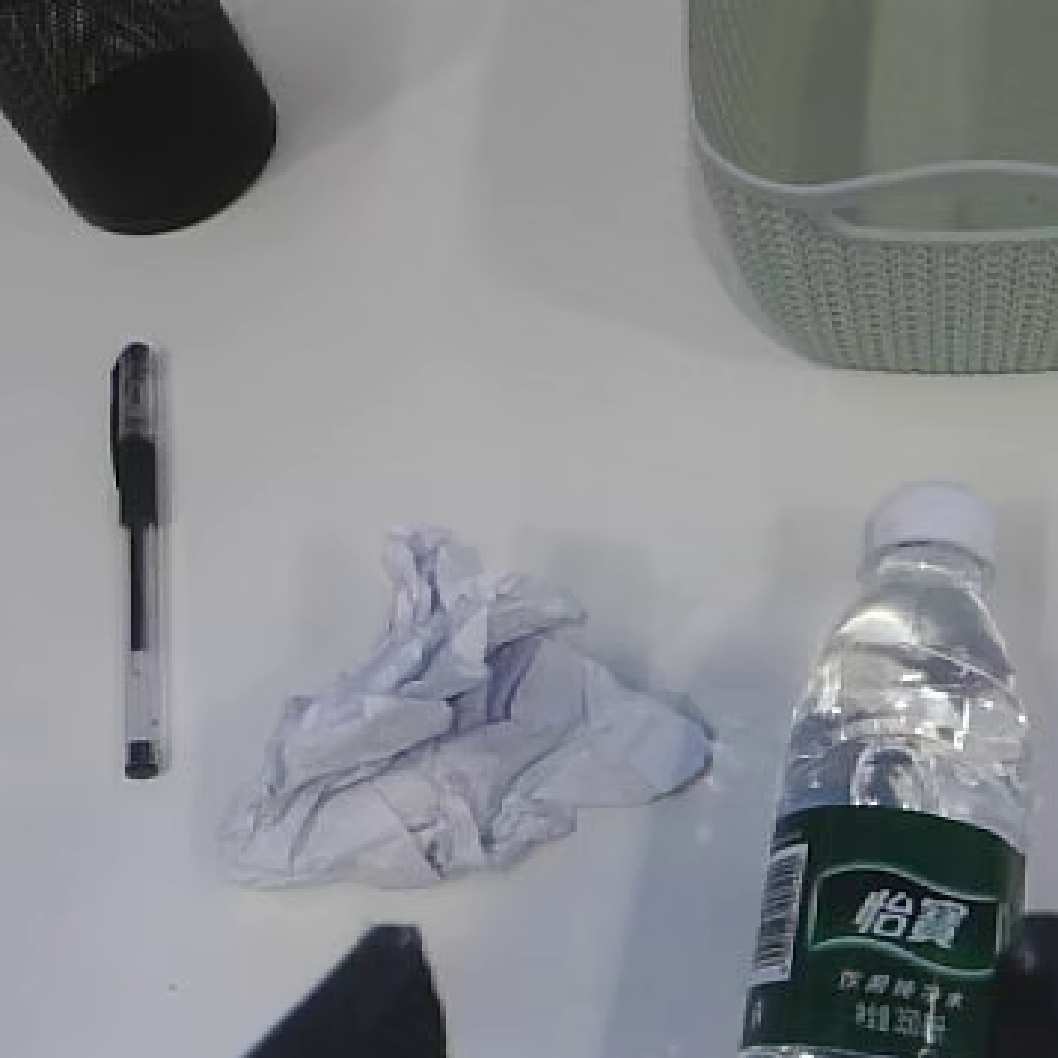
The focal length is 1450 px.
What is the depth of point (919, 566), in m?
0.366
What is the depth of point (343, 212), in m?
0.498
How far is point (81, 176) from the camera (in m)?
0.485
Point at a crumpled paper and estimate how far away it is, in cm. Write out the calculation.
Position in the image: (462, 759)
Edges: (402, 888), (579, 610)
Size in the image = √((579 - 402)² + (888 - 610)²) = 330 px
True size ≈ 8.6 cm
Distance = focal length × true size / size in the image = 1450 × 8.6 / 330 = 37.8 cm
